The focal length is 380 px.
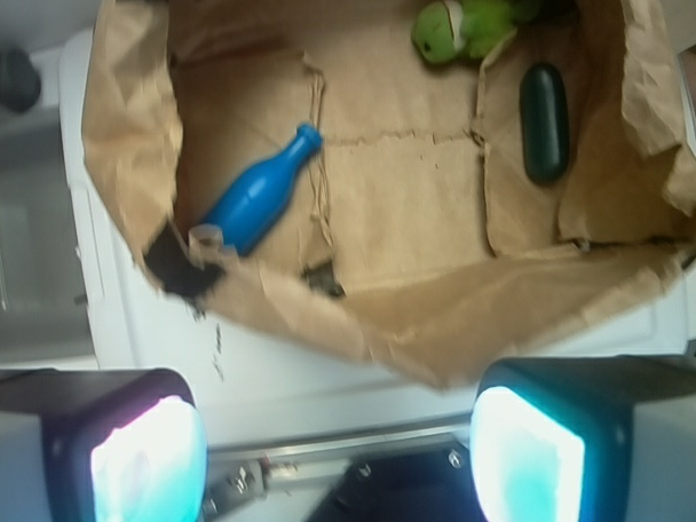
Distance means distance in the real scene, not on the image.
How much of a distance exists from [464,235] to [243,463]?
21.1 cm

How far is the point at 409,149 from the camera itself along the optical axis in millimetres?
250

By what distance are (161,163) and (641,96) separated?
0.194 m

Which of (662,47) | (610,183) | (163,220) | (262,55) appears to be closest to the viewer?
(163,220)

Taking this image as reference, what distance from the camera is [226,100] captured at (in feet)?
0.776

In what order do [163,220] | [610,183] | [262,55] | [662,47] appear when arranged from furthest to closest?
1. [262,55]
2. [610,183]
3. [662,47]
4. [163,220]

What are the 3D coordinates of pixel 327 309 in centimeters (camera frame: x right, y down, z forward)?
(-0.7, 1.6, 12.5)

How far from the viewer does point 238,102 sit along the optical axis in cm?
23.7

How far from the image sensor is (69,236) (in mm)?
266

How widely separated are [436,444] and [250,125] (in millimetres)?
243

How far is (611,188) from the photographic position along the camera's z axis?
0.201 meters

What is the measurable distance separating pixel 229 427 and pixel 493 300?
7.55 inches

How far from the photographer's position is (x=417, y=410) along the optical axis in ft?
0.830

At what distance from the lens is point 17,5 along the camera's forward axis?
0.648 feet

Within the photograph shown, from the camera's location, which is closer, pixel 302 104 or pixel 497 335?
pixel 497 335

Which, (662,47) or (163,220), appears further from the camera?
(662,47)

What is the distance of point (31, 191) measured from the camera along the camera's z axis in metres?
0.262

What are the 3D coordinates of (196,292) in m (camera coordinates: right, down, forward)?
(-0.054, 0.011, 0.131)

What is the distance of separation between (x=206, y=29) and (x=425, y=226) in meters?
0.182

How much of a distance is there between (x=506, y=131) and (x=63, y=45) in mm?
318

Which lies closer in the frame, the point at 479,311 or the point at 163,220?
the point at 163,220

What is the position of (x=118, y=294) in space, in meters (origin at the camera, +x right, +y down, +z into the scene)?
(-0.156, 0.023, 0.245)

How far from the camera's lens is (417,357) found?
126 mm
